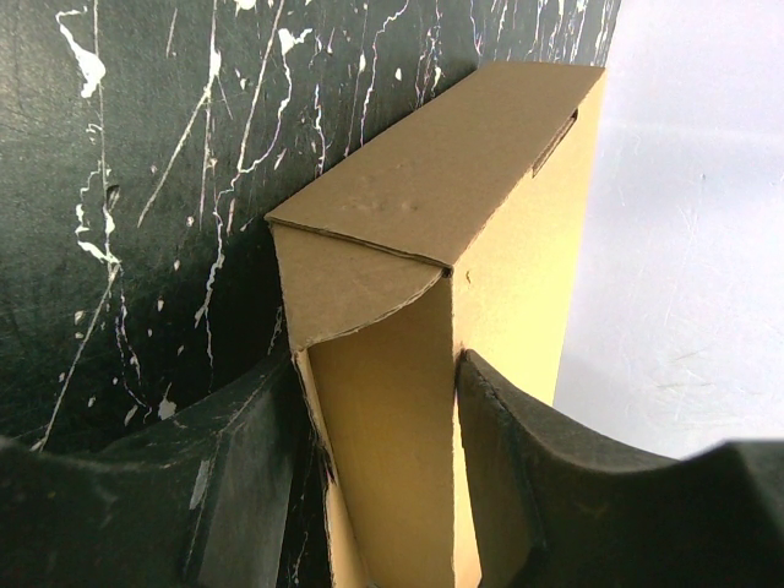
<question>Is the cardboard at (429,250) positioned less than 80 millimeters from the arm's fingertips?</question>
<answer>Yes.</answer>
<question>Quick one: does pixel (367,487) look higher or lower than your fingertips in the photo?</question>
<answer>Lower.</answer>
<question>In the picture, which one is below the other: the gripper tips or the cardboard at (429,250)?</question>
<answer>The gripper tips.</answer>
